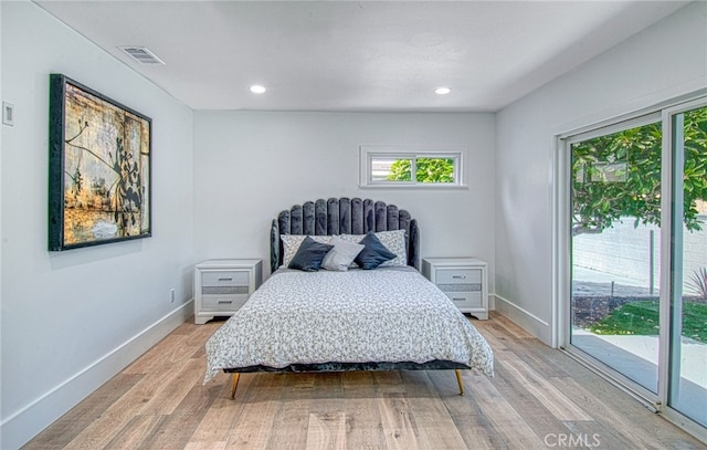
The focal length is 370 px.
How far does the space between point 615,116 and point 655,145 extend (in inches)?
14.3

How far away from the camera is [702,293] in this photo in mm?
2180

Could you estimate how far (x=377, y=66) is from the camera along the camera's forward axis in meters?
3.08

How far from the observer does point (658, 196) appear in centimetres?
246

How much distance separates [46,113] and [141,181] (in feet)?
3.66

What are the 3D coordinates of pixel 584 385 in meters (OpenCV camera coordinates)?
(1.70, 1.17, 2.72)

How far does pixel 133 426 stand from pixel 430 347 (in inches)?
75.0

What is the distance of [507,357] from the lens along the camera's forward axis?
323 centimetres

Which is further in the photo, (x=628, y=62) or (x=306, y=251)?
(x=306, y=251)

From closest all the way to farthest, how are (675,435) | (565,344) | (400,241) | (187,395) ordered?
1. (675,435)
2. (187,395)
3. (565,344)
4. (400,241)

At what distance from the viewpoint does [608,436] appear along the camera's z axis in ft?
6.93

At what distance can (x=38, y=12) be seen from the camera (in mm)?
2199

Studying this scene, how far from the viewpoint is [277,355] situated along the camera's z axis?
8.17 feet

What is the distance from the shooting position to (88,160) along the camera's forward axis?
8.44ft

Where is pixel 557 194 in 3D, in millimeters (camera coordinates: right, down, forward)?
(1893, -287, 3453)

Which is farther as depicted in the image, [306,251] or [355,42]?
[306,251]

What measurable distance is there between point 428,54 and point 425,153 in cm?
196

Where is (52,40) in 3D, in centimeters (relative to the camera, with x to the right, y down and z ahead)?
(-187, -115, 231)

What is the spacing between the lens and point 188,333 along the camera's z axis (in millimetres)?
3887

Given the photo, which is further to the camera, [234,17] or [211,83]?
[211,83]

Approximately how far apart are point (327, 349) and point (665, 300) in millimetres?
2195

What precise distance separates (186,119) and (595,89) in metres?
4.13

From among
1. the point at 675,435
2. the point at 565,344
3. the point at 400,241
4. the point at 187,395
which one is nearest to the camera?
the point at 675,435
